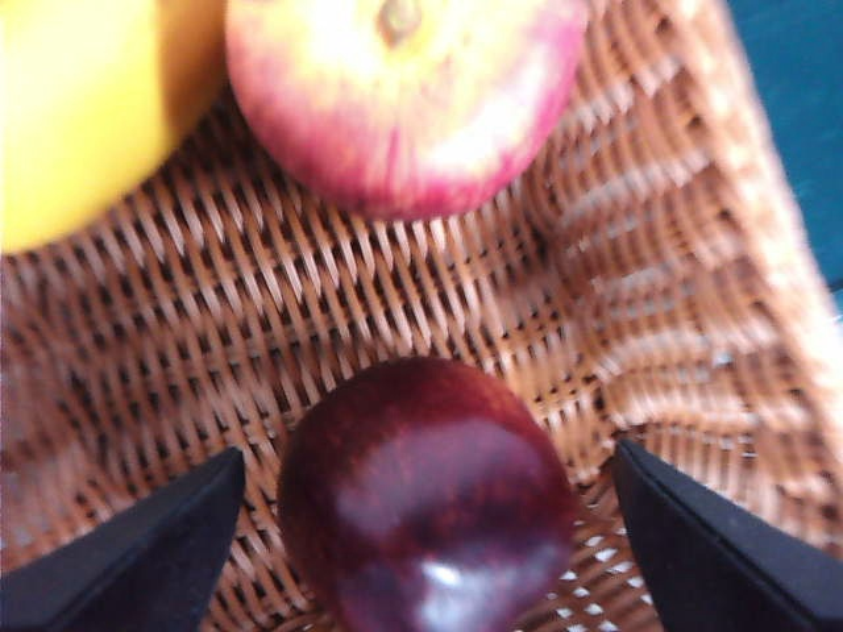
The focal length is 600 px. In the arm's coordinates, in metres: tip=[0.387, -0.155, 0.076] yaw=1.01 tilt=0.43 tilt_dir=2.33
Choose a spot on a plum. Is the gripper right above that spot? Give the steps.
Plum: pixel (428, 495)
Spot straight below the gripper: (436, 460)
Offset right in the image ≈ -0.004 m
Offset up in the image ≈ -0.003 m
Image right, in the arm's axes = (cos(yaw), sin(yaw)) = (cos(1.01), sin(1.01)) = (0.532, 0.847)
Image up, in the arm's axes = (-sin(yaw), cos(yaw)) = (-0.847, 0.532)
Move = offset right × image right + offset up × image up = -0.004 × (0.532, 0.847) + (-0.003) × (-0.847, 0.532) = (0.000, -0.005) m
Target = tip + move = (0.387, -0.155) + (0.000, -0.005) = (0.387, -0.160) m
Length of the move = √(0.000² + (-0.005)²) = 0.005 m
Lined up (within 0.02 m)? 0.005 < 0.02, so yes
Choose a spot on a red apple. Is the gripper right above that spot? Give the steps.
Red apple: pixel (403, 99)
Spot straight below the gripper: (436, 460)
Offset right in the image ≈ -0.009 m
Offset up in the image ≈ 0.065 m
Image right, in the arm's axes = (cos(yaw), sin(yaw)) = (cos(1.01), sin(1.01)) = (0.532, 0.847)
Image up, in the arm's axes = (-sin(yaw), cos(yaw)) = (-0.847, 0.532)
Move = offset right × image right + offset up × image up = -0.009 × (0.532, 0.847) + 0.065 × (-0.847, 0.532) = (-0.060, 0.027) m
Target = tip + move = (0.387, -0.155) + (-0.060, 0.027) = (0.327, -0.128) m
Length of the move = √((-0.060)² + 0.027²) = 0.066 m
Lined up (within 0.02 m)? 0.066 ≥ 0.02, so no
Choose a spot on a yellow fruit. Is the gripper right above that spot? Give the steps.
Yellow fruit: pixel (79, 113)
Spot straight below the gripper: (436, 460)
Offset right in the image ≈ -0.066 m
Offset up in the image ≈ 0.065 m
Image right, in the arm's axes = (cos(yaw), sin(yaw)) = (cos(1.01), sin(1.01)) = (0.532, 0.847)
Image up, in the arm's axes = (-sin(yaw), cos(yaw)) = (-0.847, 0.532)
Move = offset right × image right + offset up × image up = -0.066 × (0.532, 0.847) + 0.065 × (-0.847, 0.532) = (-0.090, -0.021) m
Target = tip + move = (0.387, -0.155) + (-0.090, -0.021) = (0.297, -0.176) m
Length of the move = √((-0.090)² + (-0.021)²) = 0.092 m
Lined up (within 0.02 m)? 0.092 ≥ 0.02, so no
